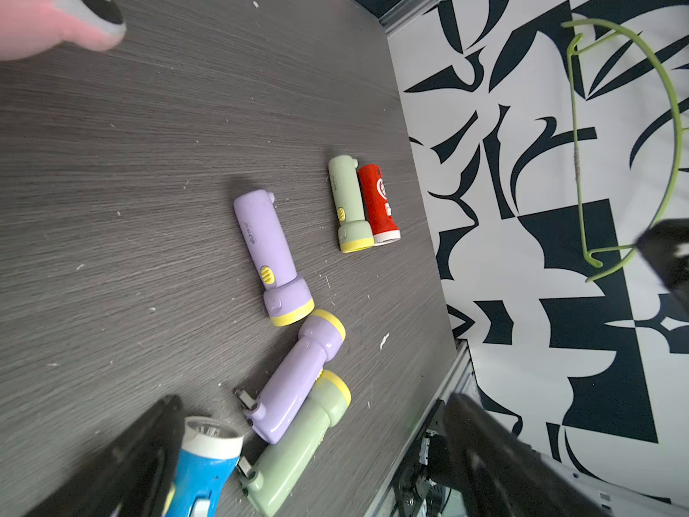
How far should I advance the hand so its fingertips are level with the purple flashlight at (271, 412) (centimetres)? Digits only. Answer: 10.0
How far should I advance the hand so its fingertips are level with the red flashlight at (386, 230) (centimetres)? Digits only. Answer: 32.9
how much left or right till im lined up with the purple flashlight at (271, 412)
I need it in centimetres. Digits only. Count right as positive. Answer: -3.3
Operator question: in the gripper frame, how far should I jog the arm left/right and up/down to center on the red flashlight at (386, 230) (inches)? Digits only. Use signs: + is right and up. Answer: (4.4, -3.3)
